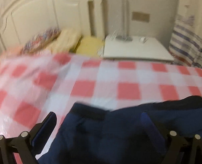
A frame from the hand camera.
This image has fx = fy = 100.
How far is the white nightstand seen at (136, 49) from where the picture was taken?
Approximately 69.0 centimeters

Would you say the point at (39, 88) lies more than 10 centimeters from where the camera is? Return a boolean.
True

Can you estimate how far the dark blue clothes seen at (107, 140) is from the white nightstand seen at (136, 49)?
Approximately 69.2 centimeters

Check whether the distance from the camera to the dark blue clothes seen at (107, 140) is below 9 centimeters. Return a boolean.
False

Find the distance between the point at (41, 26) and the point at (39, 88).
Approximately 96.2 centimeters

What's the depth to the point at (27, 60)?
Approximately 28.1 centimeters

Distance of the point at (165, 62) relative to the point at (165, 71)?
Approximately 42.4 centimeters

